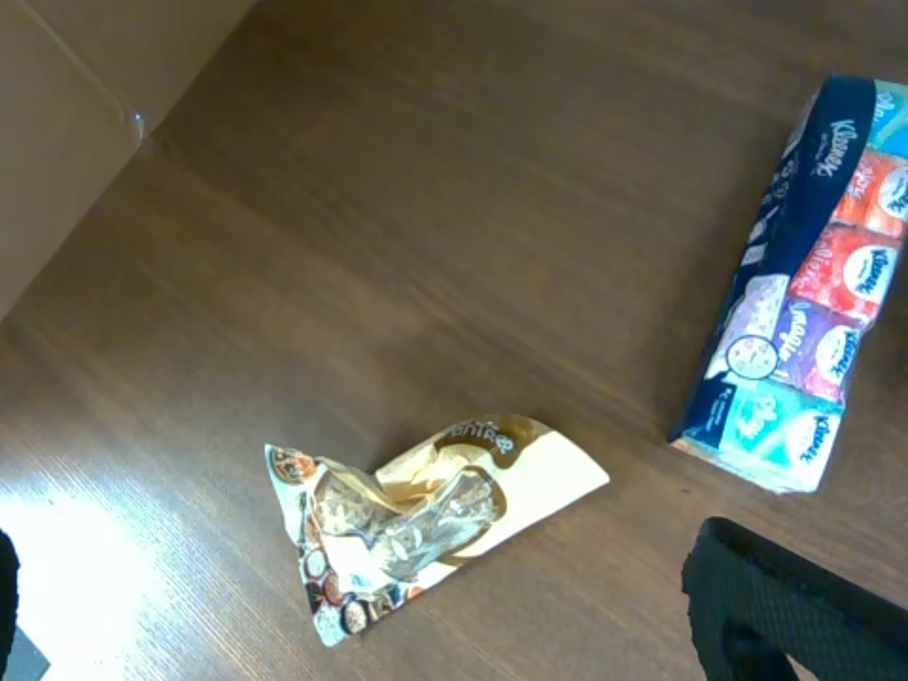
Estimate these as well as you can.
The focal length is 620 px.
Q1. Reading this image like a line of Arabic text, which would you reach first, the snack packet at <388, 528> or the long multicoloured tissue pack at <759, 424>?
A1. the long multicoloured tissue pack

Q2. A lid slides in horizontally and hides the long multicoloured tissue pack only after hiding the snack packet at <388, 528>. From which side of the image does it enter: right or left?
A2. left

